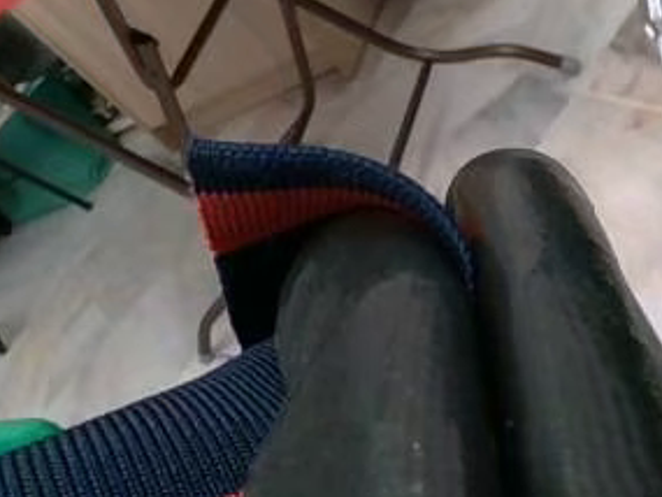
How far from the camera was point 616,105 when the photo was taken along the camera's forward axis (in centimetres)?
129.1

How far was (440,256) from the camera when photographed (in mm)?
75

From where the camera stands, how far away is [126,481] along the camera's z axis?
0.303ft

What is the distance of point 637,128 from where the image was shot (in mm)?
1231

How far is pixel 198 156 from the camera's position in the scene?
0.081 m

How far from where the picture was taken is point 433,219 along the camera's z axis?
79 mm

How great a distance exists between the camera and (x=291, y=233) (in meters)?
0.086
